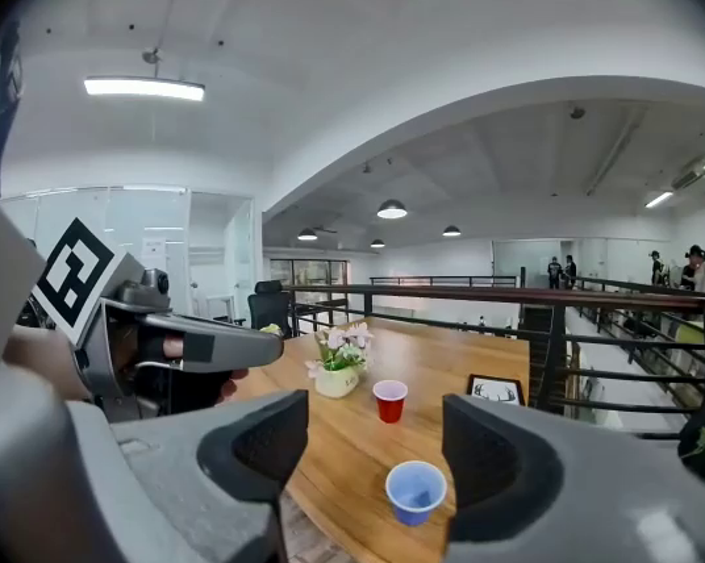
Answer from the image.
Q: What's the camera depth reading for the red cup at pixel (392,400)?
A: 0.36 m
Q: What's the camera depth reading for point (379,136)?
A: 1.39 m
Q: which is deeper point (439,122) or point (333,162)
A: point (333,162)
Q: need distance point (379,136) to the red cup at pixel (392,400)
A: 1.74 m
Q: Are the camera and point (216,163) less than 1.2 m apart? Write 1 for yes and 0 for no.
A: 0
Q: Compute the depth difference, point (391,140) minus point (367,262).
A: -5.51 m
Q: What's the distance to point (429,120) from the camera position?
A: 1.15 m
